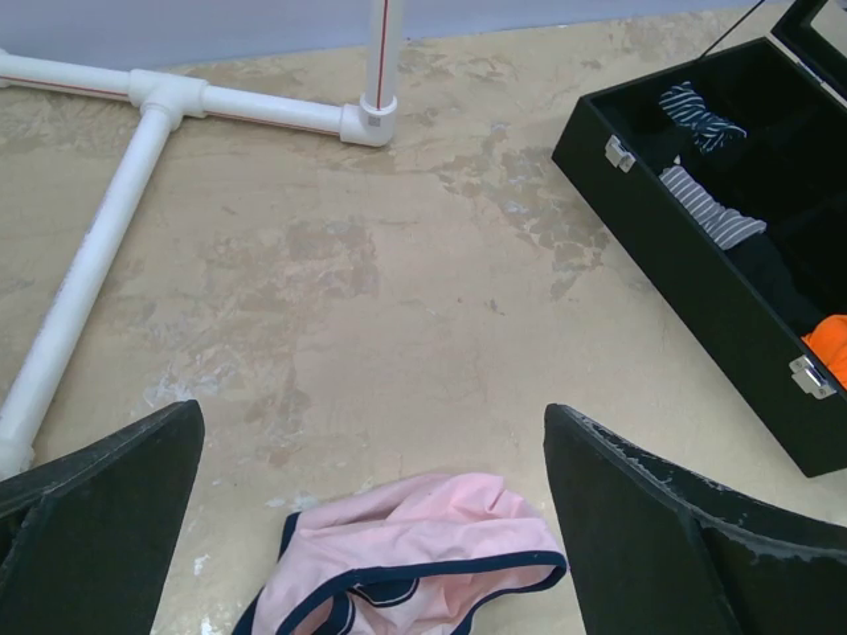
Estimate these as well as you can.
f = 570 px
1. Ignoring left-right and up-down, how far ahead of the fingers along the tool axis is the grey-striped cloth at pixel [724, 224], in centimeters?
Roughly 29.2 centimeters
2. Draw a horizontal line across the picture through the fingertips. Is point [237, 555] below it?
Yes
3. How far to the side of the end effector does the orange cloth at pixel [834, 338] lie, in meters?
Right 0.336 meters
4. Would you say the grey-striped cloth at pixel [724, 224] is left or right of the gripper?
Right
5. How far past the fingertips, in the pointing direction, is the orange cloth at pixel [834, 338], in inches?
Roughly 7.7 inches
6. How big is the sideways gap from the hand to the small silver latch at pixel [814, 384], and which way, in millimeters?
Right 297 millimeters
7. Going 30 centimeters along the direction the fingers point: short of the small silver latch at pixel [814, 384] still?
No
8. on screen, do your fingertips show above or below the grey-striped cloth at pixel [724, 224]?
Below
